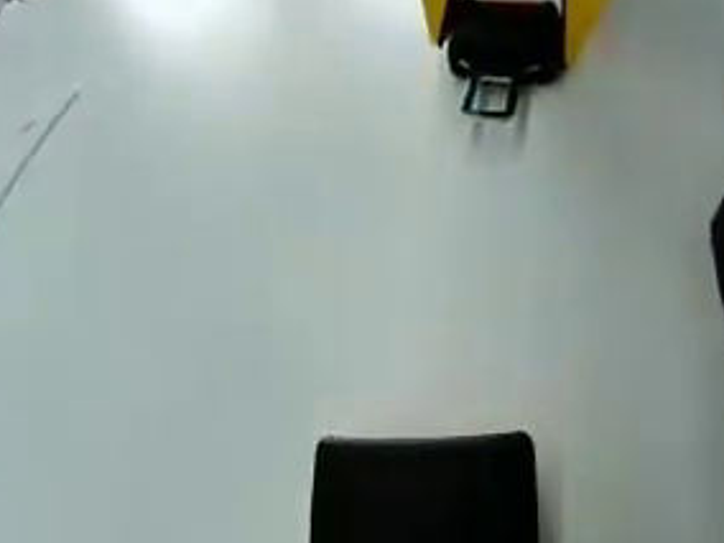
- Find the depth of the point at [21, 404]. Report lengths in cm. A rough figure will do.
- The depth is 19 centimetres.
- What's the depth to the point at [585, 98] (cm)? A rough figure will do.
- Roughly 21 centimetres.
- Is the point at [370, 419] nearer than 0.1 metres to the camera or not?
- no
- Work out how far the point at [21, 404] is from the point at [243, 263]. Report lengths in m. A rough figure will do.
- About 0.11 metres, straight-line.
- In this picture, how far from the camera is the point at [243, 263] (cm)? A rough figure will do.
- Around 20 centimetres.
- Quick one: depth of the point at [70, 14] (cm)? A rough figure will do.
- Approximately 50 centimetres.
